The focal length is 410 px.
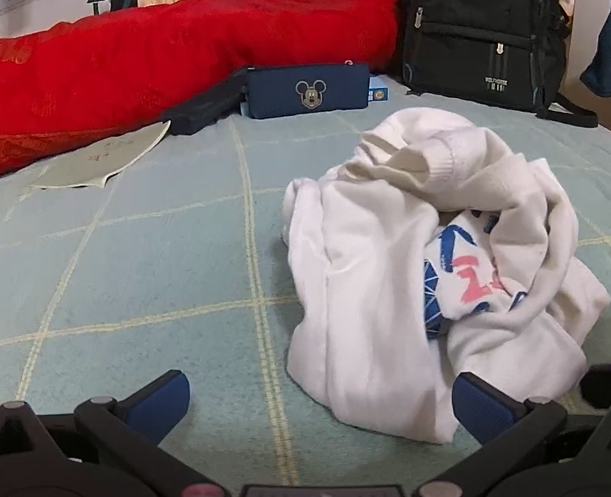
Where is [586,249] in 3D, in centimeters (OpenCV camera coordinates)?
(24.4, -0.4, 29.2)

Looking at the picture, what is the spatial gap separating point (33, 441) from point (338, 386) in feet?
0.454

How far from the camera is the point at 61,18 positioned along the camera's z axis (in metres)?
1.816

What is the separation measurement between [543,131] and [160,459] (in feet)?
2.276

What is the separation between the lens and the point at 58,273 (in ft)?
0.978

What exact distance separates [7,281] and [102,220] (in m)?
0.115

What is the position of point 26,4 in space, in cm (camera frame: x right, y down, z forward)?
(-173.0, -155.0, 171.3)

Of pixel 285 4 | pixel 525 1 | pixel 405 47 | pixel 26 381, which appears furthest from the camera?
pixel 285 4

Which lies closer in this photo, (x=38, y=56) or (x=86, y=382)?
(x=86, y=382)

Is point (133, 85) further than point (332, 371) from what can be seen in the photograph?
Yes

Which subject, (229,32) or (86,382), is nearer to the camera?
(86,382)

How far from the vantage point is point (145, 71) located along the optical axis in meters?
0.646

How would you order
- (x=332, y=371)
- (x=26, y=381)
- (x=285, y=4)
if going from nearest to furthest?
1. (x=332, y=371)
2. (x=26, y=381)
3. (x=285, y=4)

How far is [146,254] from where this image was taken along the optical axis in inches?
12.27

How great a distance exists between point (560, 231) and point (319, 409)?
0.151 meters

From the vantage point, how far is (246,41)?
0.696m

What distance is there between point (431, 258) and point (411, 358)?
0.048 m

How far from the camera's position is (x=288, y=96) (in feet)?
2.016

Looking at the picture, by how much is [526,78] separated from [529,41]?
0.080 meters

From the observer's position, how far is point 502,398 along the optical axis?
0.317 feet

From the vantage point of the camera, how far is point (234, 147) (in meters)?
0.505

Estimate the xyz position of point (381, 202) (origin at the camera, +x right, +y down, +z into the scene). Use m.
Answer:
(0.040, -0.024, 0.209)

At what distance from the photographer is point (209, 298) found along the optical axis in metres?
0.263
